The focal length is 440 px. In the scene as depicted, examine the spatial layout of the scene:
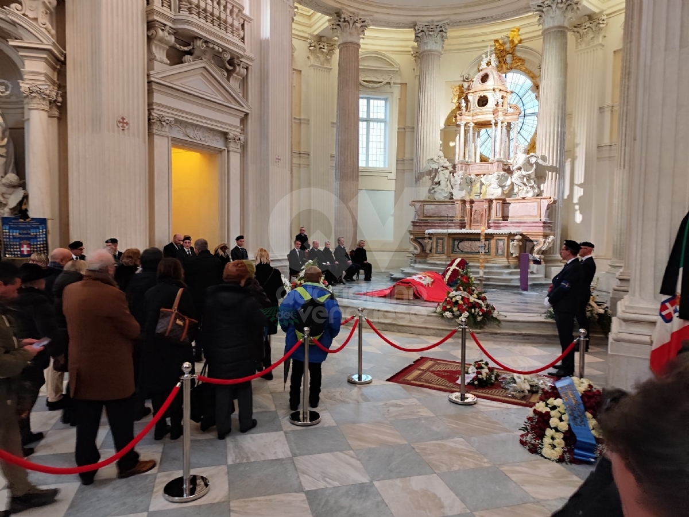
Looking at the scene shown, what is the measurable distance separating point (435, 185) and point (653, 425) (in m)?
16.2

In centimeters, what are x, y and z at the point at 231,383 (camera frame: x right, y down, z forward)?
(-97, 107, 379)

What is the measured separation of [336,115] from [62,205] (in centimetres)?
1088

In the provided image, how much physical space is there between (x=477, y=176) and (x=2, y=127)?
13845mm

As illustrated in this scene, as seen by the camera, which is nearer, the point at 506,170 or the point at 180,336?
the point at 180,336

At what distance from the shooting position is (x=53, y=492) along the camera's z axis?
3232mm

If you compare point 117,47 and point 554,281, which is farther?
point 117,47

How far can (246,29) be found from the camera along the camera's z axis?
12.0m

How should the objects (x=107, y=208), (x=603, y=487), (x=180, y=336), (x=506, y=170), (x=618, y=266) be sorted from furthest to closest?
(x=506, y=170) → (x=618, y=266) → (x=107, y=208) → (x=180, y=336) → (x=603, y=487)

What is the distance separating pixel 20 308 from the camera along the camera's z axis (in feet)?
12.0

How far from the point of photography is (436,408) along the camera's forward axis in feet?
16.6

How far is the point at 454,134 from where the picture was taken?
20.6 metres

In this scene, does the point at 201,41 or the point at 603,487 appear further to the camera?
the point at 201,41

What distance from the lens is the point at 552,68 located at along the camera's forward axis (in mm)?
15352

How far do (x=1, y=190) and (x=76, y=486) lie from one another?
6727mm

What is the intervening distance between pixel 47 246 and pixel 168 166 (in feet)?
9.67

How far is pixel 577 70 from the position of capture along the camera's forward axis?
17125mm

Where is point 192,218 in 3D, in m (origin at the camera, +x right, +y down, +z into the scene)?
(-4.24, -1.11, 12.38)

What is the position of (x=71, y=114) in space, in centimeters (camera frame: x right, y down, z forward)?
(-521, -276, 847)

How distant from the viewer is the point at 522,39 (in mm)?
19250

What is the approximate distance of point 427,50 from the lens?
18.2 m

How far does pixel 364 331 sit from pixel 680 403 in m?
8.39

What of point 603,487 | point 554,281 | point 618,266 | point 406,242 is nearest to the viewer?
point 603,487
